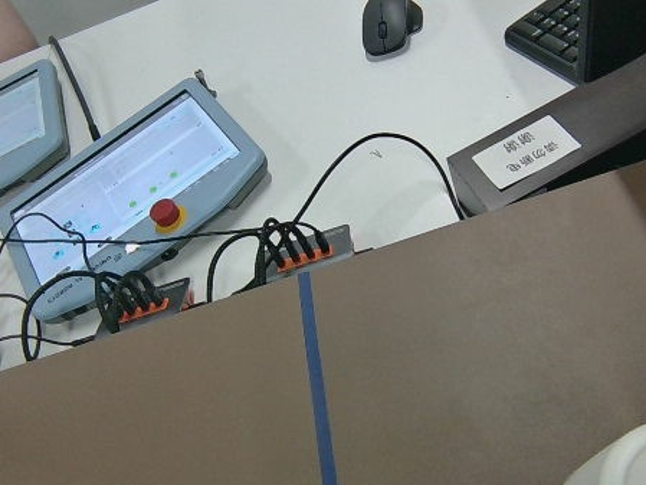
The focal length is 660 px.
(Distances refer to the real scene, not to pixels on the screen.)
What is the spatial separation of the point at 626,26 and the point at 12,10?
113.2cm

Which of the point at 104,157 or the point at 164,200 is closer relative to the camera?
the point at 164,200

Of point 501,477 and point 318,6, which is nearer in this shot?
point 501,477

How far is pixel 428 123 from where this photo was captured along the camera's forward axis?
0.729 meters

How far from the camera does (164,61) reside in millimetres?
972

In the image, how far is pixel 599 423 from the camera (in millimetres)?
384

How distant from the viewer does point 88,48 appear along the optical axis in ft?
3.490

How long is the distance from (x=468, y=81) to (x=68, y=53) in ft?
2.144

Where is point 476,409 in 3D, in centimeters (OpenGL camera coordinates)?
(9.8, -10.7, -41.6)

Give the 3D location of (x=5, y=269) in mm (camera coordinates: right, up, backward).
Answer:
(-376, -33, -816)

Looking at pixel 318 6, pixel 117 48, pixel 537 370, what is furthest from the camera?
pixel 117 48

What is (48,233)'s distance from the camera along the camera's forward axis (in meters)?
0.787

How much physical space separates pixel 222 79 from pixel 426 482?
648 mm

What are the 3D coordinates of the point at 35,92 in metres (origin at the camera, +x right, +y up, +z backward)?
(-0.404, 0.210, -0.978)

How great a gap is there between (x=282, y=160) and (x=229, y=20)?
316mm

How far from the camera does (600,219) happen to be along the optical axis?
465 millimetres

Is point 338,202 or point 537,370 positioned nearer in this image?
point 537,370

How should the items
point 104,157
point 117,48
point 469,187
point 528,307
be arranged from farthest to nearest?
point 117,48 → point 104,157 → point 469,187 → point 528,307

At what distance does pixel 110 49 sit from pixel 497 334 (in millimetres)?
820

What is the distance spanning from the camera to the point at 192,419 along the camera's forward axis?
0.485 meters

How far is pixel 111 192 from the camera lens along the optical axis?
0.791 meters

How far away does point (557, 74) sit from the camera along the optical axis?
704 mm

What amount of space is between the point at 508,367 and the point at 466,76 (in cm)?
42.4
